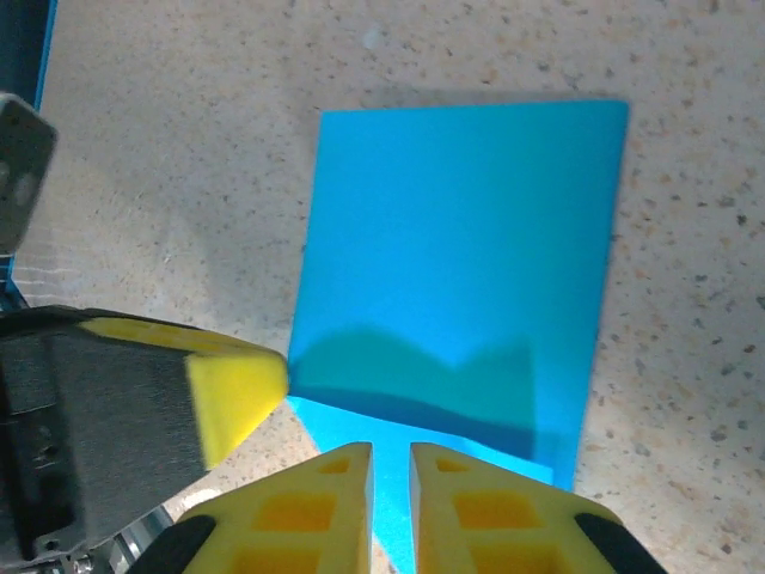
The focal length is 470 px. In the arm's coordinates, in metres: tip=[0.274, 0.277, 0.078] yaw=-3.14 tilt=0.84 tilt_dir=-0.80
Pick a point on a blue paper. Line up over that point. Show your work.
Blue paper: at (493, 251)
Spot straight below the gripper: (515, 422)
Gap right in the picture ≈ -0.005 m
Gap up in the picture ≈ 0.052 m
Picture right, in the arm's axes = (cos(yaw), sin(yaw)) = (cos(-3.14), sin(-3.14)) = (-1.000, -0.002)
Picture up, in the arm's axes = (-sin(yaw), cos(yaw)) = (0.002, -1.000)
Move = gap right × picture right + gap up × picture up = -0.005 × (-1.000, -0.002) + 0.052 × (0.002, -1.000) = (0.005, -0.052) m
Target = tip + move = (0.274, 0.277) + (0.005, -0.052) = (0.279, 0.225) m
Length of the move = √(0.005² + (-0.052)²) = 0.052 m
Lined up before the move (within 0.02 m)? 0.052 ≥ 0.02, so no
